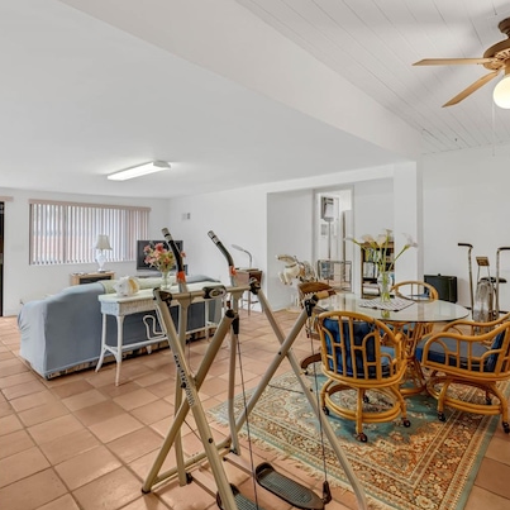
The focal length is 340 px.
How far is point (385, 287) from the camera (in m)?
2.977
